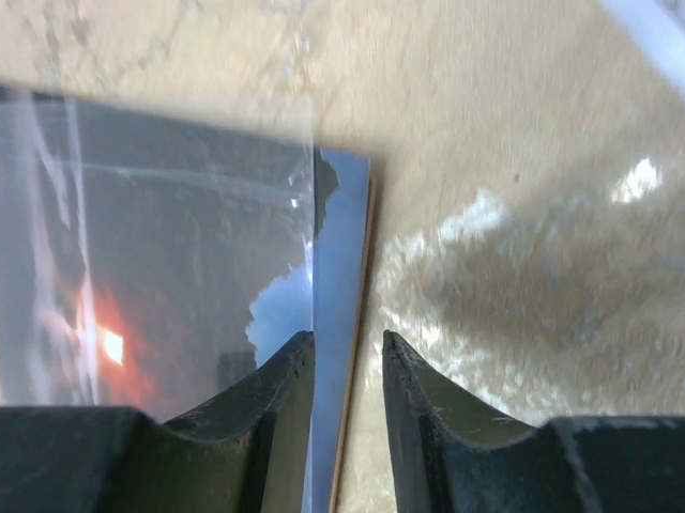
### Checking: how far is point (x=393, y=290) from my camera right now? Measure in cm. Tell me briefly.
That's 16.6 centimeters.

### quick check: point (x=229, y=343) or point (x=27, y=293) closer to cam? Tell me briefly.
Looks like point (x=229, y=343).

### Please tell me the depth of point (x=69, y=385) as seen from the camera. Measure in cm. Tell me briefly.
That's 35.2 centimeters.

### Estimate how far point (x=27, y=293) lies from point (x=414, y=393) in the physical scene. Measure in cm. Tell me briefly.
I'd say 38.4 centimeters.

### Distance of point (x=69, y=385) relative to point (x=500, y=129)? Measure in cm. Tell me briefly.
About 36.0 centimeters apart.

